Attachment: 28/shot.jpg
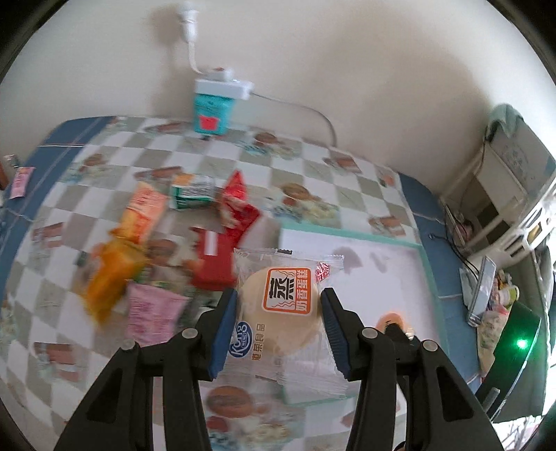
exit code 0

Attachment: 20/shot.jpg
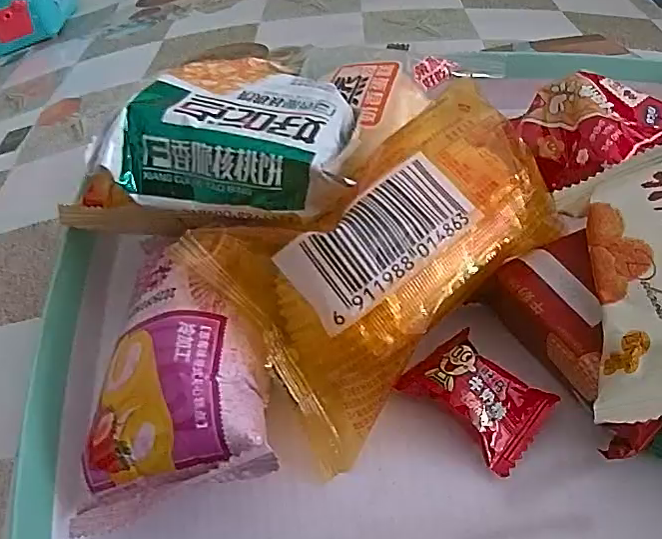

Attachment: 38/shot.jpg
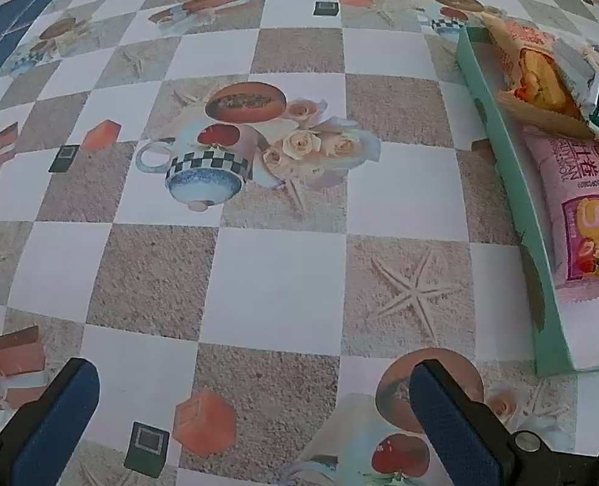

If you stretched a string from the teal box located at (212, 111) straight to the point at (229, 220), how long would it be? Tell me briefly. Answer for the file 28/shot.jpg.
~26.7 cm
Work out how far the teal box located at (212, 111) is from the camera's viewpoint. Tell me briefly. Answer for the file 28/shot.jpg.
Around 36.6 cm.
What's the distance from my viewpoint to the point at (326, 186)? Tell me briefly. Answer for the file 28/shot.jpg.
Roughly 41.3 cm.
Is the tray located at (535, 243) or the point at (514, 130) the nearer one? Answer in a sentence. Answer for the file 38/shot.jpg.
It's the tray located at (535, 243).
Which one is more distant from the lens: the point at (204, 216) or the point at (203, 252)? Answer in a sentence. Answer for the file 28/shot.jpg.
The point at (204, 216) is more distant.
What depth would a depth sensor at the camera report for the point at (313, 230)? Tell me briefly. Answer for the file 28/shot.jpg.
Maybe 30.9 cm.
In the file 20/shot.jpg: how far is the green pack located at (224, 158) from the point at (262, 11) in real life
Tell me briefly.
About 30.0 cm, straight-line.
